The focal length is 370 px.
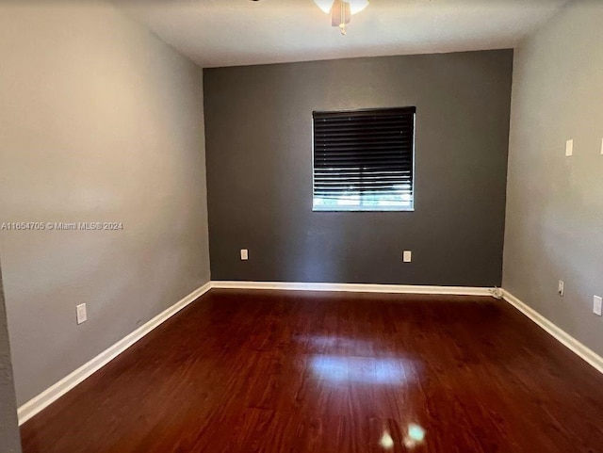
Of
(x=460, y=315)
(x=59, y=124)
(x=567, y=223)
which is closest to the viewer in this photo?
(x=59, y=124)

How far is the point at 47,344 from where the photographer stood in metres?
2.01

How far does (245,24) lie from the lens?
286cm

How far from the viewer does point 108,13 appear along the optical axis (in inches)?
97.1

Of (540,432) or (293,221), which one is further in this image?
(293,221)

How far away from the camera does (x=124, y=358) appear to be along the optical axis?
2.50 m

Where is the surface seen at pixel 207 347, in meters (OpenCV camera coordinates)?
(-0.68, 0.87, 2.64)

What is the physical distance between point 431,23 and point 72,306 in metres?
3.26

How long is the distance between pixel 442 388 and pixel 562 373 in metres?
0.81

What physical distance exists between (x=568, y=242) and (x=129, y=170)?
3.24 meters

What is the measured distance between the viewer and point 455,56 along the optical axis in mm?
3592

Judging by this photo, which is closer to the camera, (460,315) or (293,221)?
(460,315)

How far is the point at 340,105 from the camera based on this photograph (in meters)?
3.81

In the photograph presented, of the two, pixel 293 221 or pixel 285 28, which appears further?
pixel 293 221

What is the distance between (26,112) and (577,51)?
3.40 metres

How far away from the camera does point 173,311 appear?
3355mm

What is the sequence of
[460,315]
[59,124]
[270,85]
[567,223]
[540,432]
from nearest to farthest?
[540,432] → [59,124] → [567,223] → [460,315] → [270,85]

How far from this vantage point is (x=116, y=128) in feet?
8.45

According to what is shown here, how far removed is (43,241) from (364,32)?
110 inches

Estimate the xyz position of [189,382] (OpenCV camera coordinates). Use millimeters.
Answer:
(-662, 927, 2166)

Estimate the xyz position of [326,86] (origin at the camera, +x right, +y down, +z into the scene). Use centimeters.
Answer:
(26, -146, 381)

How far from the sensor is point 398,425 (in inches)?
69.8

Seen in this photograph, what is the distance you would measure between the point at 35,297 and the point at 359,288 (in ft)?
9.54
